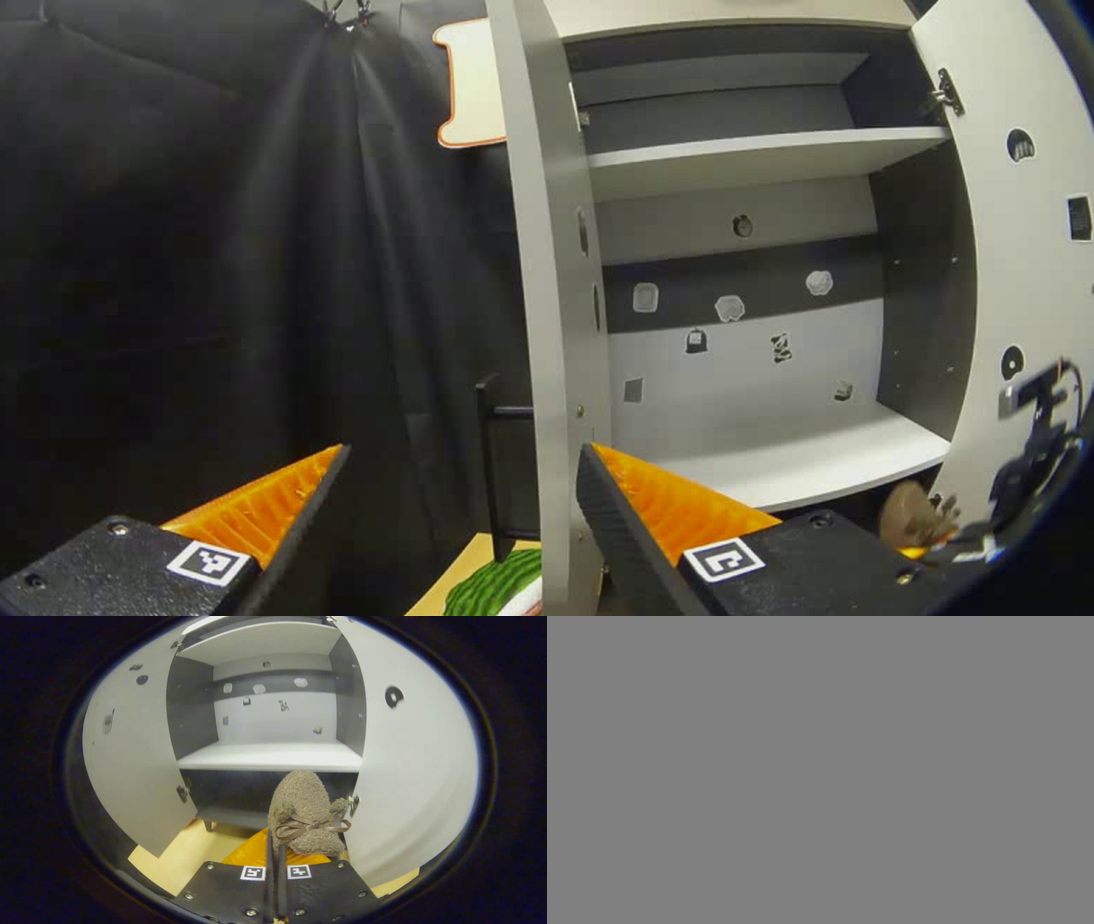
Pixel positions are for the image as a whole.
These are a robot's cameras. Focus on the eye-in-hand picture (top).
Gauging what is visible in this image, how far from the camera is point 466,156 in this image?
780mm

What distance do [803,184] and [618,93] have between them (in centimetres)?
35.0

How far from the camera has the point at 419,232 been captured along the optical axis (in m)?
0.810

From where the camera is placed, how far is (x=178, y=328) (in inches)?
14.73

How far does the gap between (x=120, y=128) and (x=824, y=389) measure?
3.552ft

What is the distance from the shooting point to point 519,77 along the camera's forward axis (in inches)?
7.14

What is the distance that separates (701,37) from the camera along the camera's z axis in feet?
1.330

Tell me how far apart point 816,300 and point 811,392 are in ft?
0.588

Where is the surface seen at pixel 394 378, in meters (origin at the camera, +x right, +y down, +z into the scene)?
(-0.289, 0.158, 0.823)

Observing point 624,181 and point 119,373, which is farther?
point 624,181

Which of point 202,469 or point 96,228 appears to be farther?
point 202,469

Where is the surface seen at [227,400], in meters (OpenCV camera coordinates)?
(-0.377, 0.143, 0.439)

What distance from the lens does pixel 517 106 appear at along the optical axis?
0.601 feet

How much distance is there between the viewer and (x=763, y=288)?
67.0 centimetres

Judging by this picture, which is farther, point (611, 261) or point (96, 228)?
point (611, 261)

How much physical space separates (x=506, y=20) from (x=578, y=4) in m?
0.308

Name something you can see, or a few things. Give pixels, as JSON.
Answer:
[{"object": "shoe", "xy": [917, 514]}]

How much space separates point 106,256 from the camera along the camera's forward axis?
0.279m
